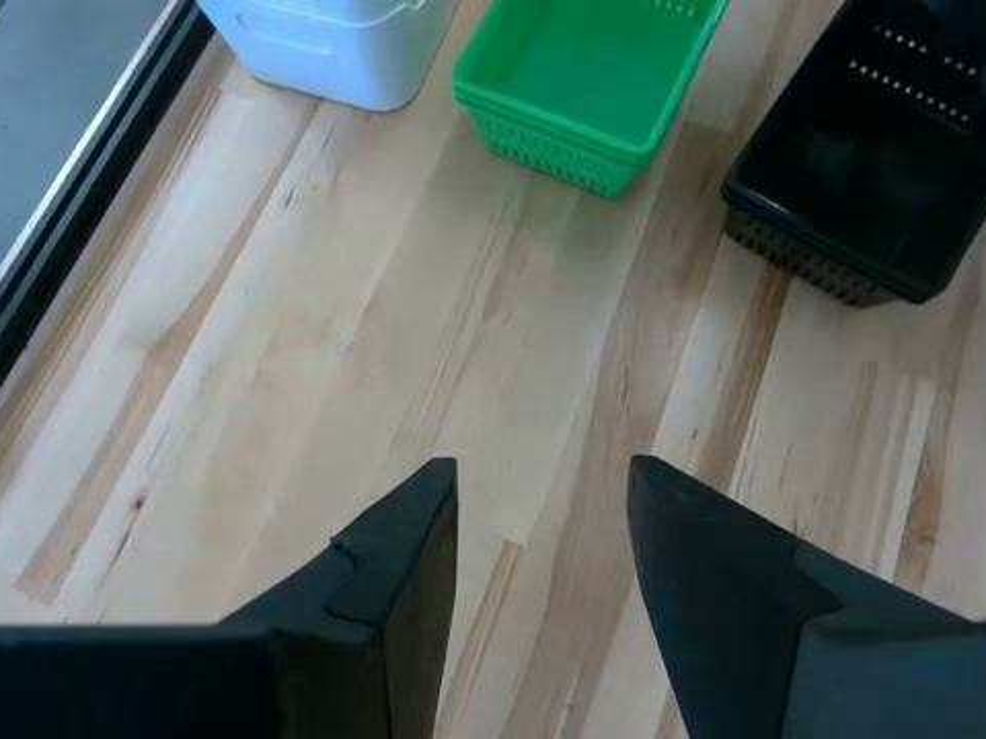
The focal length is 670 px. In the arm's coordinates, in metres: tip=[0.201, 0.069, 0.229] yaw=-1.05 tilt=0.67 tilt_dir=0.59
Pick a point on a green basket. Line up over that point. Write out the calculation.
Green basket: pixel (574, 72)
Going straight down, the gripper lands at: (539, 559)
Gap right in the image ~ 0.030 m
Gap up in the image ~ 0.299 m
Image right, in the arm's axes = (cos(yaw), sin(yaw)) = (cos(-1.05), sin(-1.05)) = (0.498, -0.867)
Image up, in the arm's axes = (-sin(yaw), cos(yaw)) = (0.867, 0.498)
Move = gap right * image right + gap up * image up = 0.030 * (0.498, -0.867) + 0.299 * (0.867, 0.498) = (0.274, 0.123) m
Goal = tip + move = (0.201, 0.069) + (0.274, 0.123) = (0.475, 0.192) m
Distance to move = sqrt(0.274**2 + 0.123**2) = 0.300 m
Lined up before moving (within 0.02 m)? 0.300 >= 0.02, so no
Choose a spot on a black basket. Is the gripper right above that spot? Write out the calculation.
Black basket: pixel (880, 157)
Going straight down, the gripper lands at: (539, 559)
Gap right in the image ~ 0.184 m
Gap up in the image ~ 0.201 m
Image right, in the arm's axes = (cos(yaw), sin(yaw)) = (cos(-1.05), sin(-1.05)) = (0.498, -0.867)
Image up, in the arm's axes = (-sin(yaw), cos(yaw)) = (0.867, 0.498)
Move = gap right * image right + gap up * image up = 0.184 * (0.498, -0.867) + 0.201 * (0.867, 0.498) = (0.266, -0.059) m
Goal = tip + move = (0.201, 0.069) + (0.266, -0.059) = (0.467, 0.010) m
Distance to move = sqrt(0.266**2 + (-0.059)**2) = 0.272 m
Lined up (within 0.02 m)? 0.272 >= 0.02, so no
